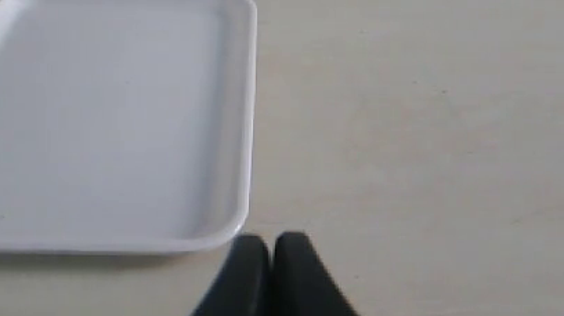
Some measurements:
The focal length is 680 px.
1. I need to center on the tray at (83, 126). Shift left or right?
To grasp the tray, the jaws have to slide left.
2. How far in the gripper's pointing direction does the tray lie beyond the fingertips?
For the fingertips to be even with the tray, the arm must advance 27.8 cm.
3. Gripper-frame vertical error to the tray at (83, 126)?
The up/down move of the end effector in its own frame that lines it up with the tray at (83, 126) is 8.5 cm down.
